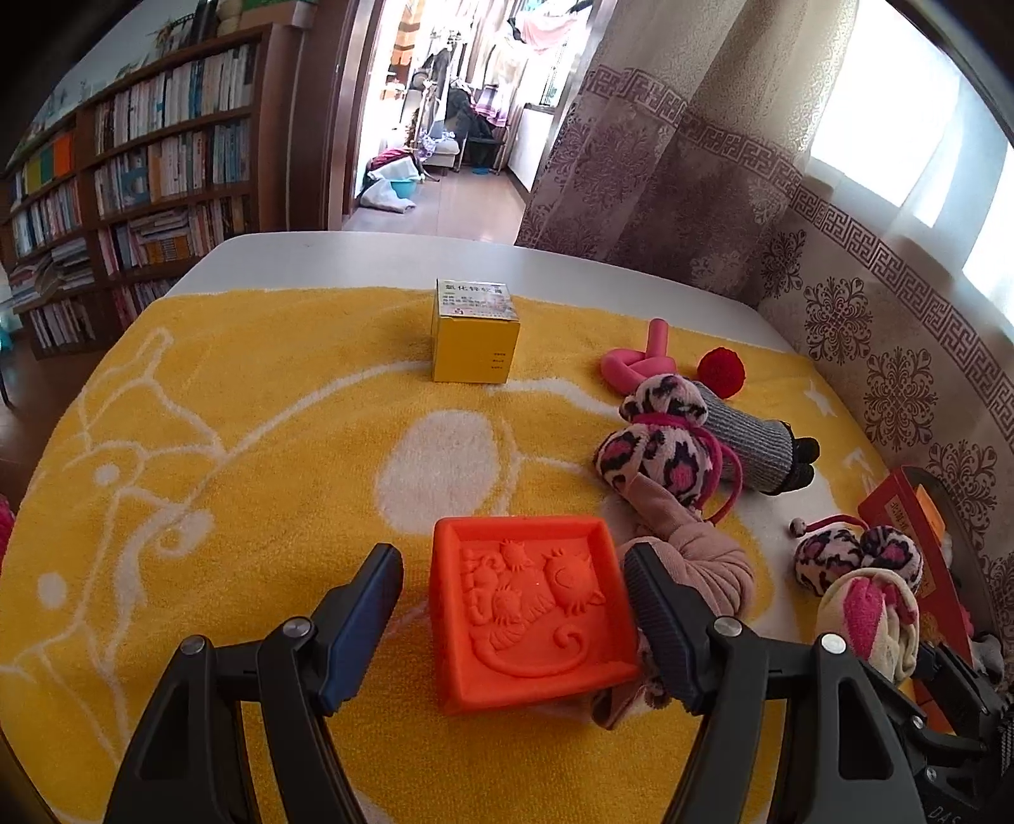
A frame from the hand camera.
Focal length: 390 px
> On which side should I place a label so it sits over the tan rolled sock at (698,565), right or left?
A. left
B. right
B
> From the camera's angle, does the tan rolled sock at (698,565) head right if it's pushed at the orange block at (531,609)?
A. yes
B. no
B
